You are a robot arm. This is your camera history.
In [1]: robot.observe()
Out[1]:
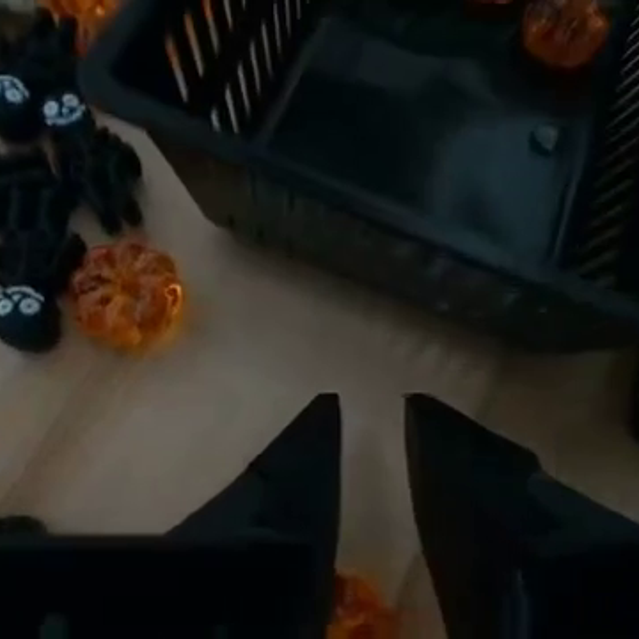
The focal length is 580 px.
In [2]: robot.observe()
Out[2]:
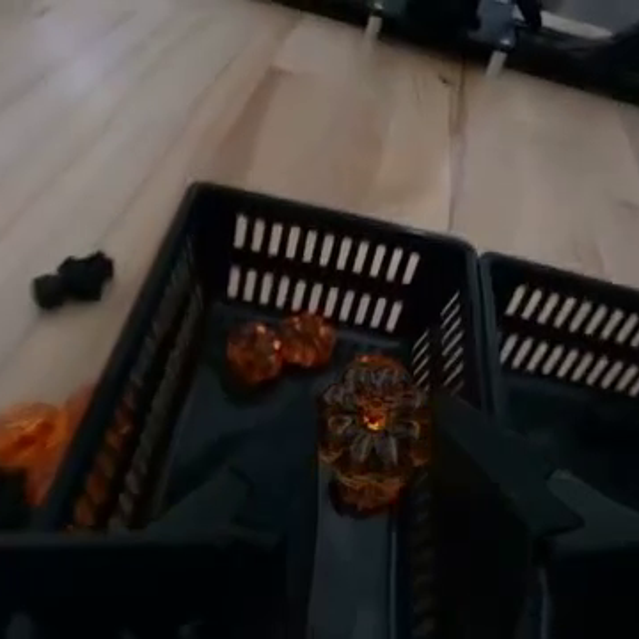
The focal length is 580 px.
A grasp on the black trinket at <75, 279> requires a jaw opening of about two centimetres.
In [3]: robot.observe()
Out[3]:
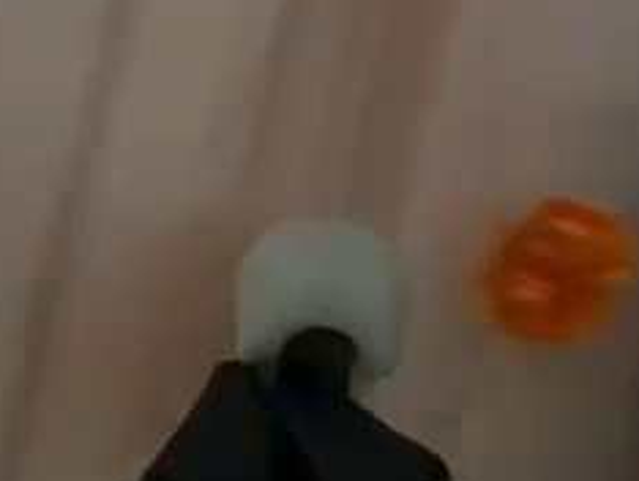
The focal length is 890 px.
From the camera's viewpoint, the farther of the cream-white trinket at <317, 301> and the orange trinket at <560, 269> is the orange trinket.
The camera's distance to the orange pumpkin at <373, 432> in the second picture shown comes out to eleven centimetres.
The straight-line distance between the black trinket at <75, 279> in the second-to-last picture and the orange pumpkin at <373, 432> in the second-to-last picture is eighteen centimetres.
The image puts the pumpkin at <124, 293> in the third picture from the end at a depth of twelve centimetres.
